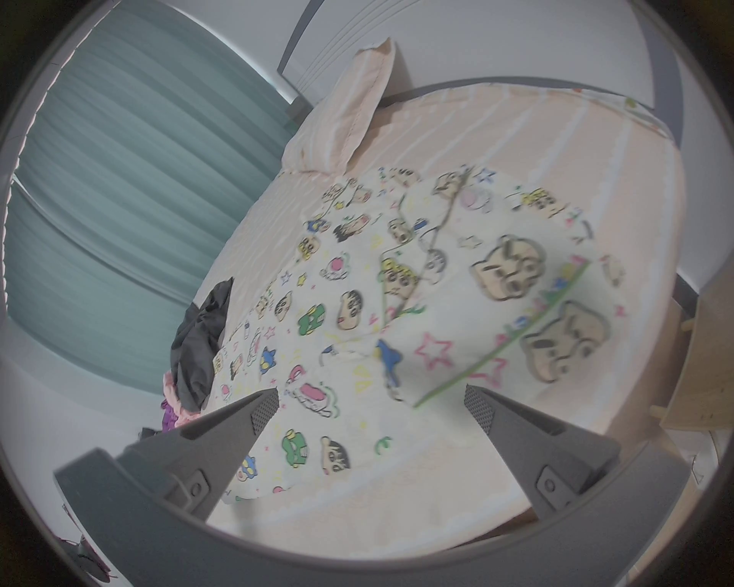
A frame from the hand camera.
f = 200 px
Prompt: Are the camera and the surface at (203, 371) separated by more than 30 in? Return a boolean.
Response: false

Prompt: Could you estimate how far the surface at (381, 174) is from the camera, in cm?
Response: Estimated at 28.2 cm.

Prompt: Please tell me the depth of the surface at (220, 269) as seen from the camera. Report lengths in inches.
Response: Its depth is about 32.5 in.

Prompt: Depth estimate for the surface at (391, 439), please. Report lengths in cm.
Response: Depth: 13.7 cm.

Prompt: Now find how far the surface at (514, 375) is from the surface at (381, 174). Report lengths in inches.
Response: ~12.1 in

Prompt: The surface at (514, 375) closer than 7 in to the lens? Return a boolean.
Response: true

